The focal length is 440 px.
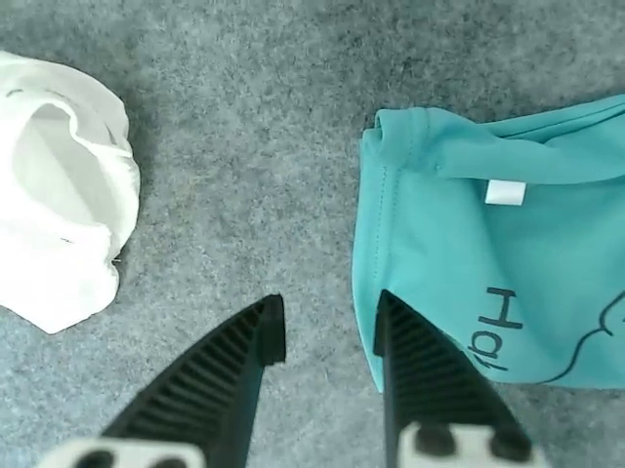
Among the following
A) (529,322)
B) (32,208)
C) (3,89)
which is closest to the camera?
(3,89)

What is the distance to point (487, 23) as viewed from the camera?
0.620ft

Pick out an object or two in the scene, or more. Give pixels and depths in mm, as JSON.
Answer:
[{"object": "small white tag", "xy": [505, 193], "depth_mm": 192}, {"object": "white shirt", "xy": [54, 224], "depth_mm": 183}]

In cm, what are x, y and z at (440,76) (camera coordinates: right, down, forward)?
(5.7, -7.0, 19.5)

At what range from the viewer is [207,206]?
21.5cm

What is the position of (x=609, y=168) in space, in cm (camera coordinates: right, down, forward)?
(12.6, -2.9, 18.7)

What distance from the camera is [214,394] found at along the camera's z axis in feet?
0.297

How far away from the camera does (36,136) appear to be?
165mm

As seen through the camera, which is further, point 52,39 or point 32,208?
point 52,39

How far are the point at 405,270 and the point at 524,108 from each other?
0.292 feet

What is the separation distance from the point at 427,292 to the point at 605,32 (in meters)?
0.135

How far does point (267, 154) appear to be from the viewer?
8.18 inches

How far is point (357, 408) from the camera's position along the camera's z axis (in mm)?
237

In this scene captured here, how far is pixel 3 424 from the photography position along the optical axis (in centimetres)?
25.3

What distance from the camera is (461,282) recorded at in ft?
0.646

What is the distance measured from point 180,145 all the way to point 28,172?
64 millimetres

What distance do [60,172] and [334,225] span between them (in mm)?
119
